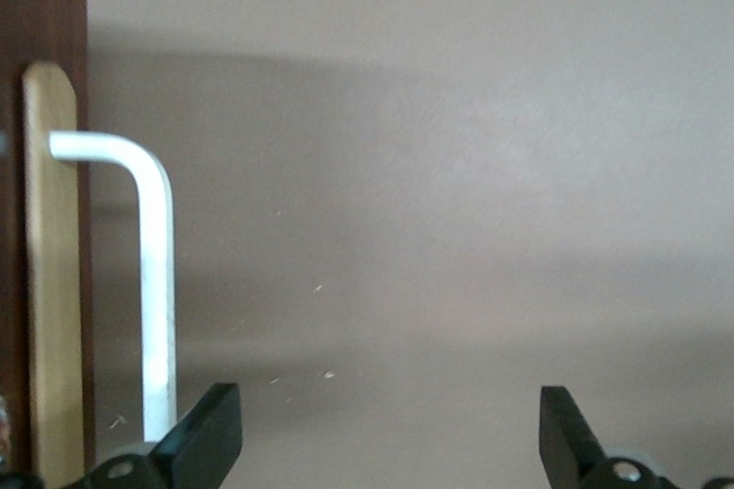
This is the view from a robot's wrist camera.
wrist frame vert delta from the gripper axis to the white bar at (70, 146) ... up by 8.5 centimetres
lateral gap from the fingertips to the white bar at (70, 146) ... left by 9.3 centimetres
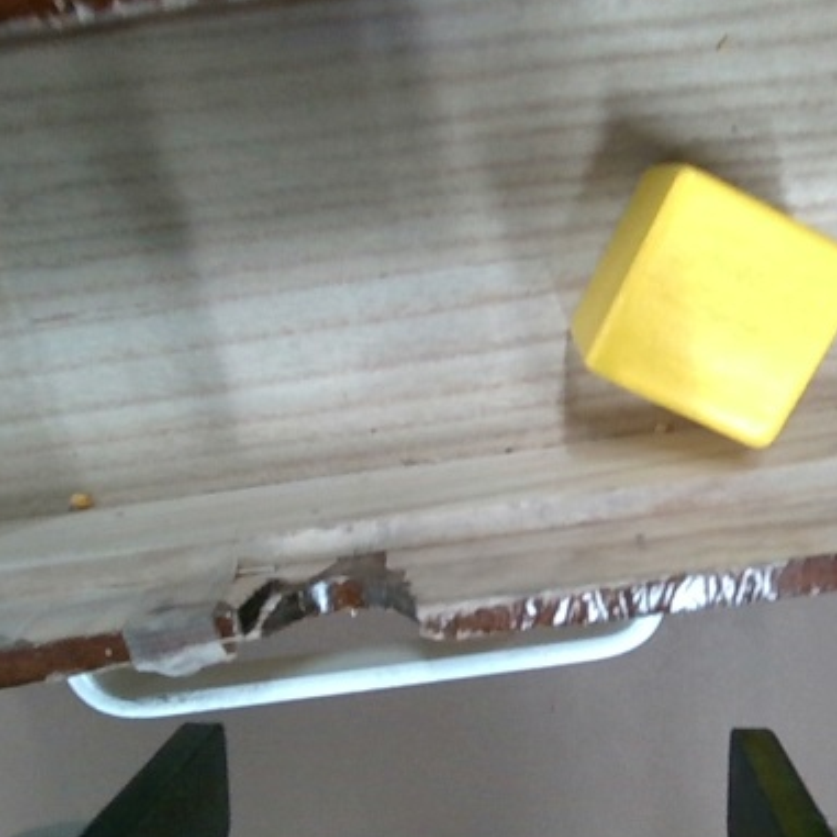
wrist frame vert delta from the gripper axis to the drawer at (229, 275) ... up by 10.4 centimetres
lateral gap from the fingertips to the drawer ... left by 7.2 centimetres
